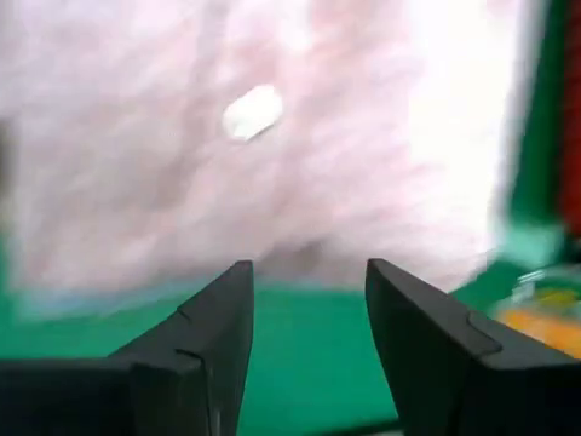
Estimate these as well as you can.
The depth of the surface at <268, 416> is 28.6 centimeters.
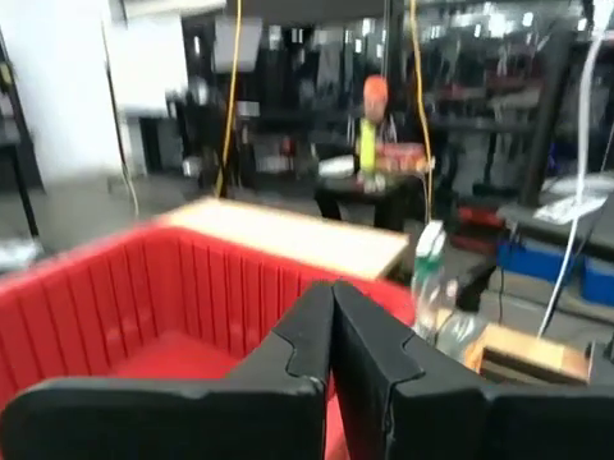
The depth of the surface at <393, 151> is 237.3 centimeters.
